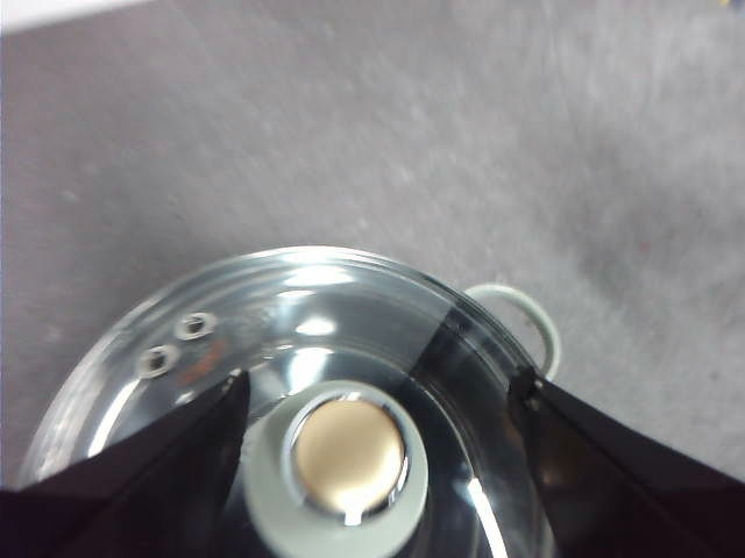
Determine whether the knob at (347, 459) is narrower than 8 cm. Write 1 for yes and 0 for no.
1
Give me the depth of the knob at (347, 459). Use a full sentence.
The distance between the lens and the knob at (347, 459) is 0.186 m.
